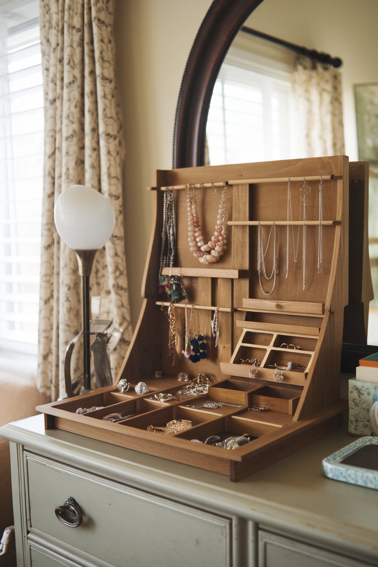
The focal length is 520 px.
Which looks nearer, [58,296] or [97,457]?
[97,457]

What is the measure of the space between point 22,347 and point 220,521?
1.94m

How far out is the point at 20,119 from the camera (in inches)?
99.1

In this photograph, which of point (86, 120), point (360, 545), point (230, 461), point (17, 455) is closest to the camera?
point (360, 545)

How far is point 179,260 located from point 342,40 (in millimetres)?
708

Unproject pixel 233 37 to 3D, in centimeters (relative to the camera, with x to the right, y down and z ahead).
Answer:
(13, -71, 152)

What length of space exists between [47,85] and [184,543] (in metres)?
1.77

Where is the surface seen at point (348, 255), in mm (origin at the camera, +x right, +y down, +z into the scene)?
(376, -66, 1237)

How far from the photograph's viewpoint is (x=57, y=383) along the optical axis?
2062 mm

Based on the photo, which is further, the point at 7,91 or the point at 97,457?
the point at 7,91

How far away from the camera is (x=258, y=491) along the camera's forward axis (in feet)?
2.86

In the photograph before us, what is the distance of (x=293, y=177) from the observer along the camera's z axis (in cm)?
124

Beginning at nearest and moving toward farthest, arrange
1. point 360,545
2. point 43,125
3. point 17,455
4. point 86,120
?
point 360,545 → point 17,455 → point 86,120 → point 43,125

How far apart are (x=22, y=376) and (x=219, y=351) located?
1.18 meters

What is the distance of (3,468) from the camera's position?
5.59 ft

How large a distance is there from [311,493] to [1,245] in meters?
2.22

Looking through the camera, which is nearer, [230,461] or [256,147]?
[230,461]

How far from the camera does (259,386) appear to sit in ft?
4.10

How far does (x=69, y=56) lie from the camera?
190 centimetres

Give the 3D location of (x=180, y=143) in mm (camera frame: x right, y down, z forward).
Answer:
(-27, -446, 1676)

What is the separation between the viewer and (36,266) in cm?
254

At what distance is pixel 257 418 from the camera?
3.67 ft

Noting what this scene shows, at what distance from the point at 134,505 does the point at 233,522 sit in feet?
0.73
